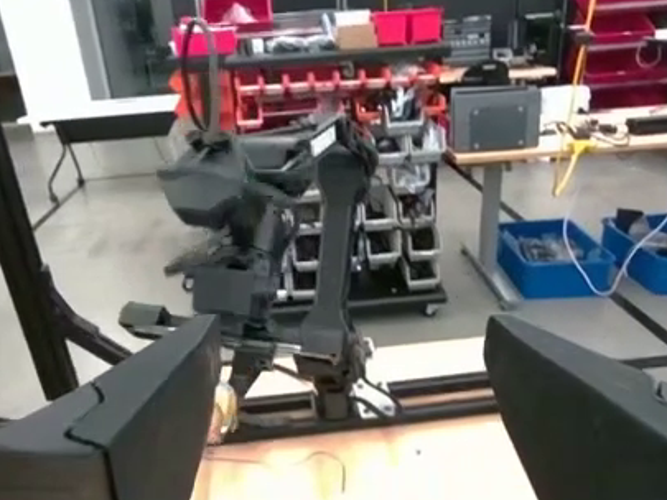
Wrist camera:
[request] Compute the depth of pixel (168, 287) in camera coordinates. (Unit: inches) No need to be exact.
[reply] 109
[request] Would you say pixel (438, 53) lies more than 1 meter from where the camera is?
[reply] yes
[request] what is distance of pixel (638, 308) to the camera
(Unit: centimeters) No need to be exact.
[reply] 253
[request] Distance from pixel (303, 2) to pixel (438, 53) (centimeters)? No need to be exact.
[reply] 210
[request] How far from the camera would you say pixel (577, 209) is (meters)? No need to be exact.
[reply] 3.42
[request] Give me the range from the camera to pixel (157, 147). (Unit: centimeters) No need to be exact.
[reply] 437
